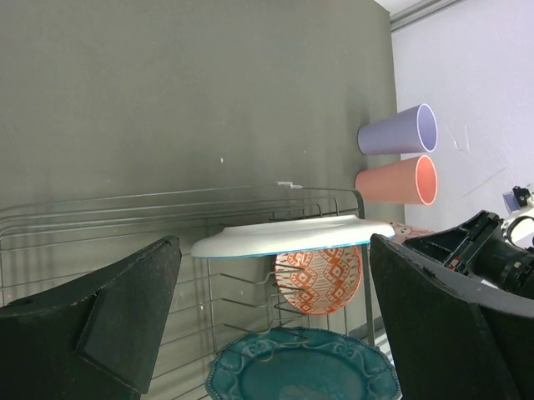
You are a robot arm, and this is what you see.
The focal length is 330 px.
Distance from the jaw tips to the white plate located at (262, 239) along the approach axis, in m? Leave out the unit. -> 0.056
